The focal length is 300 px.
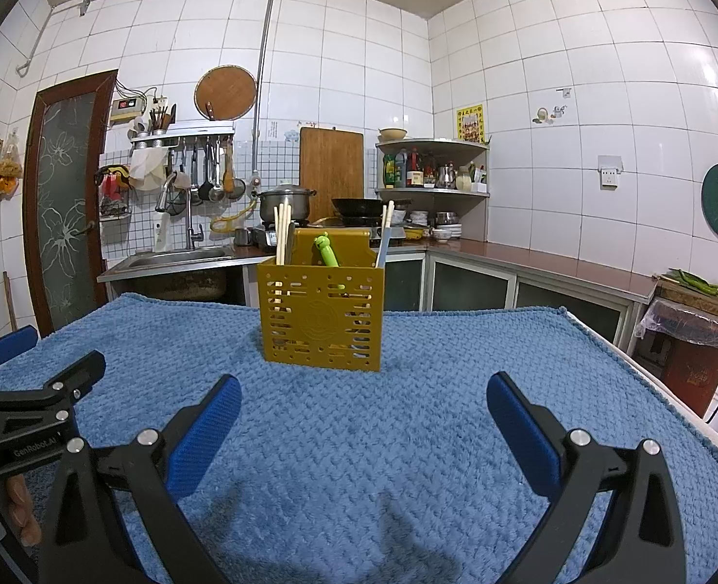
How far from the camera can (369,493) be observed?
186mm

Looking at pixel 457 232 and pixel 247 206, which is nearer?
pixel 247 206

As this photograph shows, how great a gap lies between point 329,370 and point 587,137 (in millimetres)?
1666

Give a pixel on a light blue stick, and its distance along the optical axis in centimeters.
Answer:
(384, 248), 38.6 centimeters

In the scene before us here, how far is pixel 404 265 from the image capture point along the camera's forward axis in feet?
4.823

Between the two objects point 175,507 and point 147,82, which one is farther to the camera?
point 147,82

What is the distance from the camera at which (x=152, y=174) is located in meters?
1.141

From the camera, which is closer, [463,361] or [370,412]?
[370,412]

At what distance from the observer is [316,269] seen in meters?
0.335

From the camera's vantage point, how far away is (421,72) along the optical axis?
187.6 cm

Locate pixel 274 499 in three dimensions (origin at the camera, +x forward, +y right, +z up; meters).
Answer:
(0.174, -0.062, -0.152)

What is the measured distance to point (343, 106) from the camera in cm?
167.4

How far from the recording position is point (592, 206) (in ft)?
3.722

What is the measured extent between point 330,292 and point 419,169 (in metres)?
1.708

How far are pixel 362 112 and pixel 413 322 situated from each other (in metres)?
1.764

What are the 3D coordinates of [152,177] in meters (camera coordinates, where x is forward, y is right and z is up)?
(1.146, -1.032, 0.564)

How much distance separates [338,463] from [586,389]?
0.311 m

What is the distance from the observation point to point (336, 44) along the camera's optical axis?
1.515 metres
